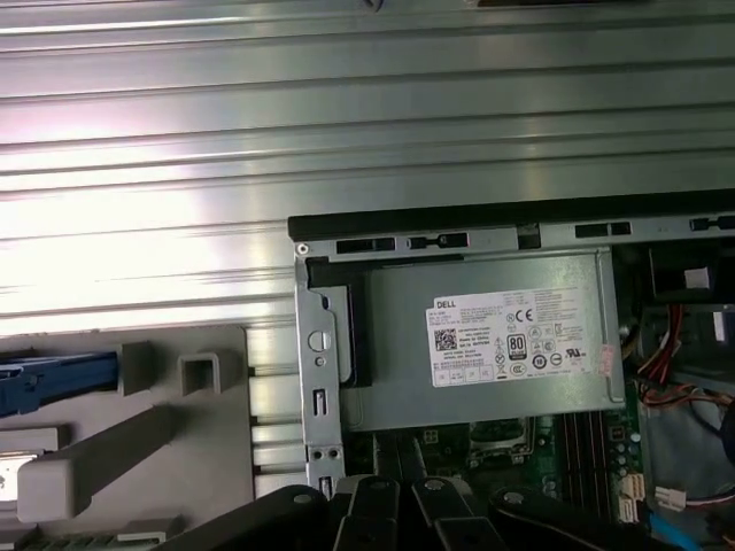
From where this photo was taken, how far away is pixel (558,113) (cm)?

approx. 38.8 cm

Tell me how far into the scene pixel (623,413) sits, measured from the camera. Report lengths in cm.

approx. 35.8 cm

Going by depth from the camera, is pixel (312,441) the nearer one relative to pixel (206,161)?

yes

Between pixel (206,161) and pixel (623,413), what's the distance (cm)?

approx. 39.6 cm

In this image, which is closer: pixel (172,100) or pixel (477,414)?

pixel (477,414)

